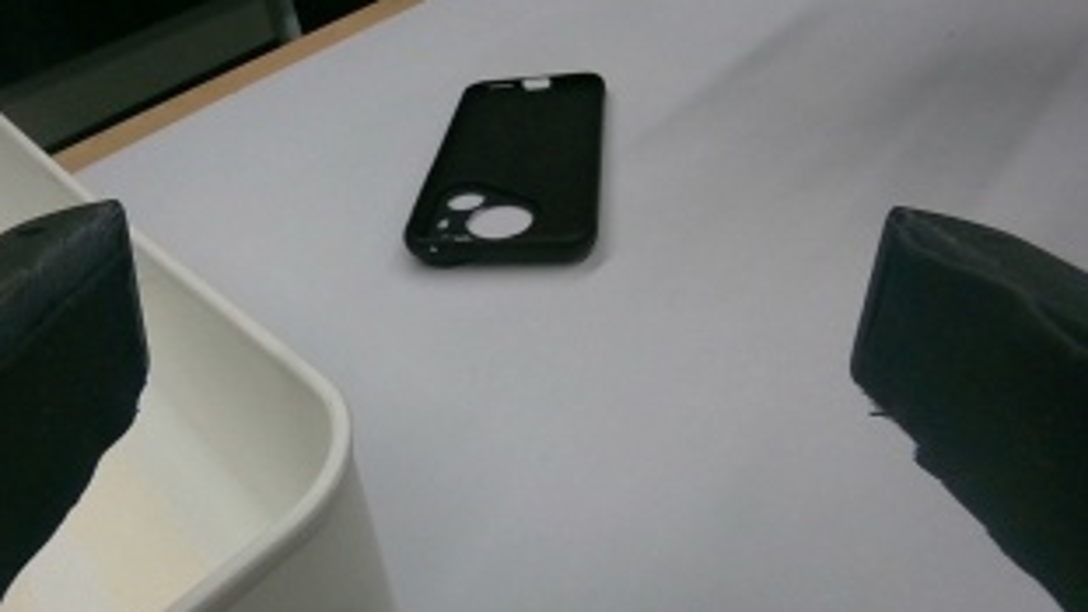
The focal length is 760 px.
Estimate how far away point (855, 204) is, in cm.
30.1
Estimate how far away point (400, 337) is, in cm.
28.2
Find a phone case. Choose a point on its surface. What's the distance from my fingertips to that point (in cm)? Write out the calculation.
Where the fingertips would meet: at (515, 279), depth ≈ 11.2 cm
Phone case: at (512, 169), depth ≈ 36.4 cm
Ahead = object depth - fingertip depth = 36.4 - 11.2 = 25.2 cm
Right of the fingertips ≈ 2.1 cm
Down from the fingertips ≈ -4.8 cm
Distance = sqrt(ahead^2 + right^2 + down^2) = sqrt(25.2^2 + 2.1^2 + (-4.8)^2) = 25.7 cm
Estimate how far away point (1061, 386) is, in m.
0.061
